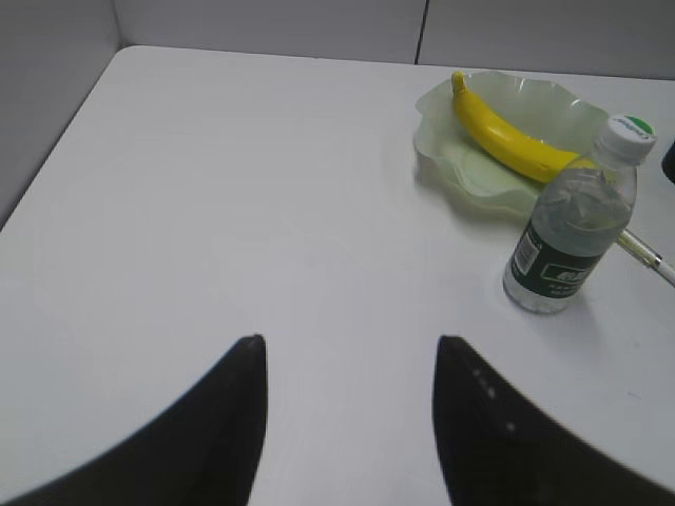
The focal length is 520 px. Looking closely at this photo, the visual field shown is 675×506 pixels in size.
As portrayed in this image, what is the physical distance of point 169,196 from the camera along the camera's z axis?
496 millimetres

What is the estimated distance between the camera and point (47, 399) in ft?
1.163

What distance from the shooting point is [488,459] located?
8.0cm

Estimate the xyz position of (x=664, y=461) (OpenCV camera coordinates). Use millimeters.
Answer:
(221, 154, 352)

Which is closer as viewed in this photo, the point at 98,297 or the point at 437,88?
the point at 98,297

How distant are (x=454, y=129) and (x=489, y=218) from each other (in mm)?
125

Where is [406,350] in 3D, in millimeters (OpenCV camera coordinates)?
(53, 89, 396)

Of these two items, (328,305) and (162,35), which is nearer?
(328,305)

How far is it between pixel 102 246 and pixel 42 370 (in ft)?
0.386

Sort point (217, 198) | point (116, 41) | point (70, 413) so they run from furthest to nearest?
1. point (116, 41)
2. point (217, 198)
3. point (70, 413)

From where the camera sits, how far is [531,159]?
521 millimetres

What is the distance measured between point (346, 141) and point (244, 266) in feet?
0.674

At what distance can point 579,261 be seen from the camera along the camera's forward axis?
378mm

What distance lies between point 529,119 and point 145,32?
1.627 feet

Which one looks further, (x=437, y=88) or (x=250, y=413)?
(x=437, y=88)

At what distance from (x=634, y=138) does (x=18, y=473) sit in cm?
43.0

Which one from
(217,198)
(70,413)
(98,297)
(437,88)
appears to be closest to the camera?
(70,413)

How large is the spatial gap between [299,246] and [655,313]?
30.7cm

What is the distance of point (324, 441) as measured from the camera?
346mm

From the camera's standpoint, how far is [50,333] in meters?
0.388

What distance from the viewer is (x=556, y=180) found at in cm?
37.2

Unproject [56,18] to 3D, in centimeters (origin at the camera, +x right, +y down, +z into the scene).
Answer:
(-28.8, -22.1, 53.6)

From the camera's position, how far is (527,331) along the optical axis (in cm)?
41.7
